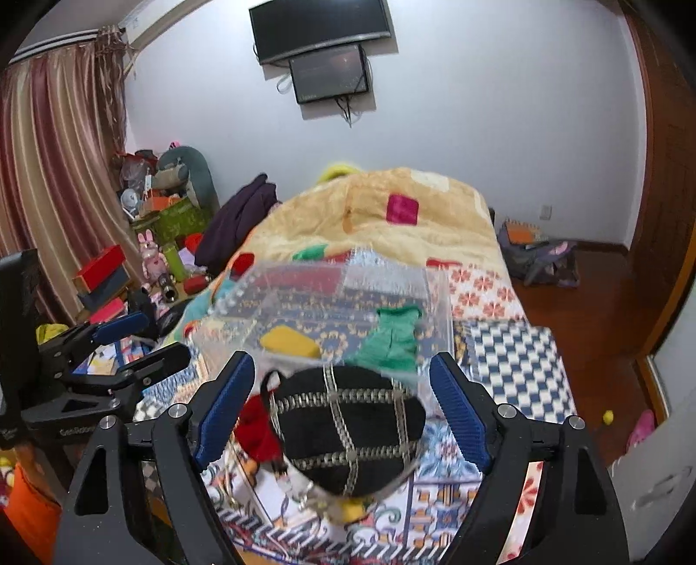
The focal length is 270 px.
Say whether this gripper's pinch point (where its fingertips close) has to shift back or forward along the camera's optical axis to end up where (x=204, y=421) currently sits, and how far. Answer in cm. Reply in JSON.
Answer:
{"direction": "back", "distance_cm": 6.2}

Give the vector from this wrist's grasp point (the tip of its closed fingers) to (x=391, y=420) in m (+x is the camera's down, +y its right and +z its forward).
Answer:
(0.059, 0.036, 0.047)

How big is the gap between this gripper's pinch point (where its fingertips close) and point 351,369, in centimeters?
6.5

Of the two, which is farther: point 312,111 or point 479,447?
point 312,111

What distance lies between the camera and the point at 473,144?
114.9 cm

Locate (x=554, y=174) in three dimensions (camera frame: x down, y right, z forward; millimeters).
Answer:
(-661, 1244, 1082)

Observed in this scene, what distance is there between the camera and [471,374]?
258 mm

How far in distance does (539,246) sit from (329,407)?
1.313 metres

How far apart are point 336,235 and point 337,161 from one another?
0.917 m

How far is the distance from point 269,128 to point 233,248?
0.957 m

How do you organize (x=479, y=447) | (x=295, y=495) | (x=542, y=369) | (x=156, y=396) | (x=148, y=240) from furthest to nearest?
(x=148, y=240)
(x=156, y=396)
(x=542, y=369)
(x=295, y=495)
(x=479, y=447)

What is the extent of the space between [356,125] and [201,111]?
102.8cm

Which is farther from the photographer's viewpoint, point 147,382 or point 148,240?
point 148,240

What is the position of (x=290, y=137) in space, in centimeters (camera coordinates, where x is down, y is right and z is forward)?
(-86.2, -28.0, 134.8)

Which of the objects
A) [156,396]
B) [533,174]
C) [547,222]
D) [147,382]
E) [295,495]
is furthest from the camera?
[547,222]

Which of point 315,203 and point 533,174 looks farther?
point 533,174

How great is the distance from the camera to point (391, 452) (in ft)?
0.550

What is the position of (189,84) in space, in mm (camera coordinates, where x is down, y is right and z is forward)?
(-1342, -988, 1168)

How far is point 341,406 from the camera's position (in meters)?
0.177

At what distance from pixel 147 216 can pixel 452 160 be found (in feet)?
5.851

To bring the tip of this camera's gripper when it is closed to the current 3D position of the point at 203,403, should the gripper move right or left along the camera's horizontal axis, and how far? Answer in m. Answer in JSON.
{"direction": "left", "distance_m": 0.046}

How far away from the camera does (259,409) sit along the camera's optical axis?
22.1 centimetres

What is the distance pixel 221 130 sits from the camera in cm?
136.8

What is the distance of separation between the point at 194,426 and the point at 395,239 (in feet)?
1.868

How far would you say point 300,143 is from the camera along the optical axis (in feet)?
4.471

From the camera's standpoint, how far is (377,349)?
26.9cm

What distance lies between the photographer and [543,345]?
0.865ft
